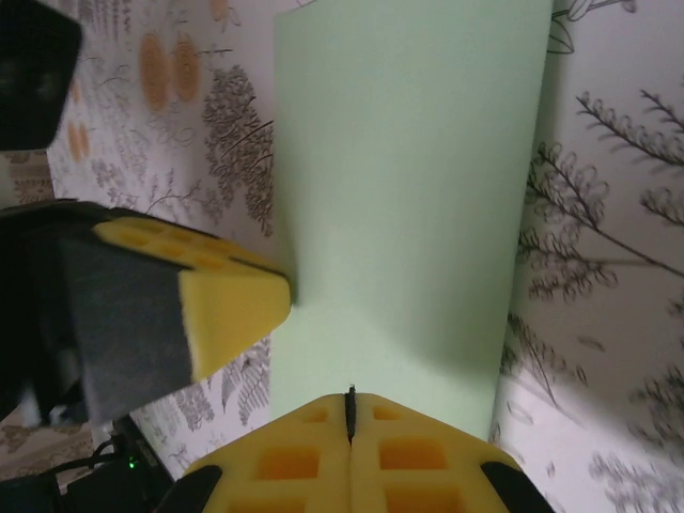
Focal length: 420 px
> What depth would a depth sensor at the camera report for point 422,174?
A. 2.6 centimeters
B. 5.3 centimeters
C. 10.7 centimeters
C. 10.7 centimeters
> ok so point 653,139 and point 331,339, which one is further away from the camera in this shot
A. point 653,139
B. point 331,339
B. point 331,339
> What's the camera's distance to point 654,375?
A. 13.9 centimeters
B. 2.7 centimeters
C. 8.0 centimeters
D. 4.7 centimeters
C. 8.0 centimeters
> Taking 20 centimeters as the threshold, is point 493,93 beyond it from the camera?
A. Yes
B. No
B. No
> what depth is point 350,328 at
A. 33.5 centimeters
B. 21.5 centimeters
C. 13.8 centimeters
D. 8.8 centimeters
C. 13.8 centimeters
